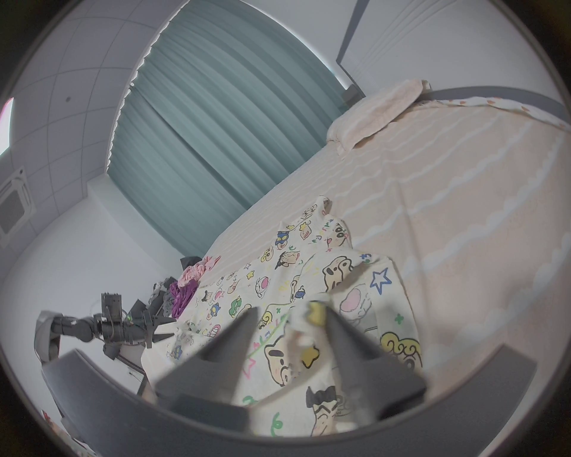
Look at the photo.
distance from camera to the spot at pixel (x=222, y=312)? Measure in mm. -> around 319mm
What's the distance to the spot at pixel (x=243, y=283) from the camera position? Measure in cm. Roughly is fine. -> around 34cm
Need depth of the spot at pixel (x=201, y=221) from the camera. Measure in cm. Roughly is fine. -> around 200cm
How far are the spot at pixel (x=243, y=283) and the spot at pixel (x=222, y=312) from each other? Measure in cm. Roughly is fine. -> around 9cm
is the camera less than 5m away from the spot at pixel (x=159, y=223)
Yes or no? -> yes
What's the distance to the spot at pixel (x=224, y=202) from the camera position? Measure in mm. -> around 1779mm
